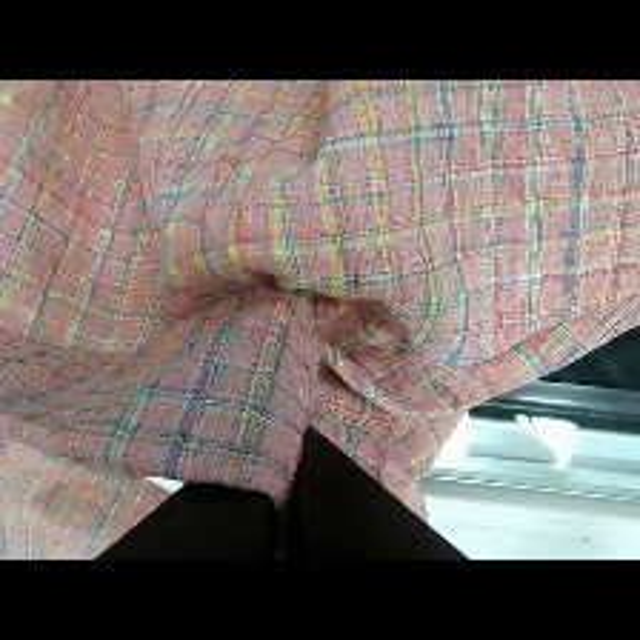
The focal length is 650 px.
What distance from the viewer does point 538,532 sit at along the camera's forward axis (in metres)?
0.352

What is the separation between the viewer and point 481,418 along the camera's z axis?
1.095ft

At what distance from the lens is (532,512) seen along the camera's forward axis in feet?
1.143

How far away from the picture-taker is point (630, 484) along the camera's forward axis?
0.336 metres

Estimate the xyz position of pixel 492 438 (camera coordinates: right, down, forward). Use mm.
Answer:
(110, 43, 336)

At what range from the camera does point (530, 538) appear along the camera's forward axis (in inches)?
13.95

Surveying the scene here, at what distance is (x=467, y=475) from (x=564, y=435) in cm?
5.2

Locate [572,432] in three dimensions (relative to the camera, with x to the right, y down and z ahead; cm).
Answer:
(14.8, 3.9, 32.9)

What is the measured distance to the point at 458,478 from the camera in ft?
1.139

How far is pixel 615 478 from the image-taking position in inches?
13.20

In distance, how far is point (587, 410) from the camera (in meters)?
0.323

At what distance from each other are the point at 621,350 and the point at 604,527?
0.332 feet

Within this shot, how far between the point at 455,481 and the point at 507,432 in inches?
1.51

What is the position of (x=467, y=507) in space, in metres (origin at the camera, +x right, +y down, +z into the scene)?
(0.102, 0.082, 0.352)

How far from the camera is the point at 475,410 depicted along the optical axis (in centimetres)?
33.4

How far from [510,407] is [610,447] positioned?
0.176 feet
